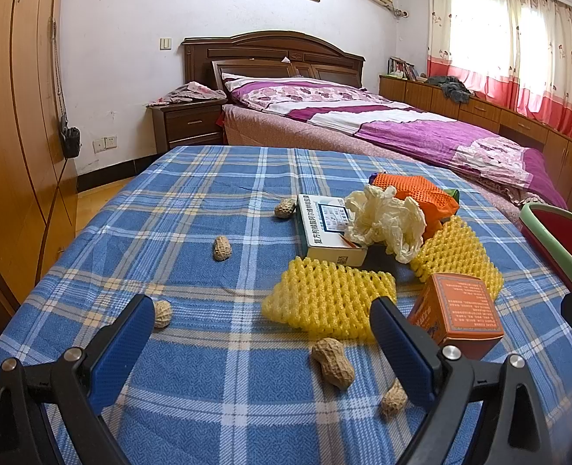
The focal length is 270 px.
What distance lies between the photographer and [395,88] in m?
2.931

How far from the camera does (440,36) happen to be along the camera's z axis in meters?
2.293

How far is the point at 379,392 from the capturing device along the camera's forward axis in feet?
0.411

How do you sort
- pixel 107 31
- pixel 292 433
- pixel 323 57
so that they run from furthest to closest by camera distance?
pixel 323 57
pixel 107 31
pixel 292 433

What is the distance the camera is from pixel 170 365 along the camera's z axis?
0.131 meters

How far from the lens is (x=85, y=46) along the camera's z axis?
105.1 cm

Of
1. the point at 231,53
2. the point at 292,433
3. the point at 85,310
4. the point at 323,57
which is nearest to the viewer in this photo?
the point at 292,433

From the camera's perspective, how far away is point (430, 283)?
0.471 feet

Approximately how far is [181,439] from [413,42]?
13.663 feet

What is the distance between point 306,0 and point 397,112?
1.524 m

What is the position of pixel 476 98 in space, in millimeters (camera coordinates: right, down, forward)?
(2192, -1450, 2157)

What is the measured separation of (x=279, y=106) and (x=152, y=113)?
939mm

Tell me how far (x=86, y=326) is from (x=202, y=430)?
0.108 m

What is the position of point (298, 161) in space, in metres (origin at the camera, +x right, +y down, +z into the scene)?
(0.021, -0.113, 0.419)

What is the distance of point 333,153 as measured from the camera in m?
0.469

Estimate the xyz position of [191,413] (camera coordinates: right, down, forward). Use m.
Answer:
(-0.046, 0.095, 0.109)

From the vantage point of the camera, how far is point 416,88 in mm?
2692

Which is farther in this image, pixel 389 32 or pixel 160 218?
pixel 389 32

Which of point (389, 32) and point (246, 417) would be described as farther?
point (389, 32)

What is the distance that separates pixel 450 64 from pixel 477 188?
305.5 centimetres

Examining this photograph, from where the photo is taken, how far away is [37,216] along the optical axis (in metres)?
0.487

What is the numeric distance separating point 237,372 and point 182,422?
0.142 feet

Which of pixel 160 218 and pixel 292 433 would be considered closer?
pixel 292 433
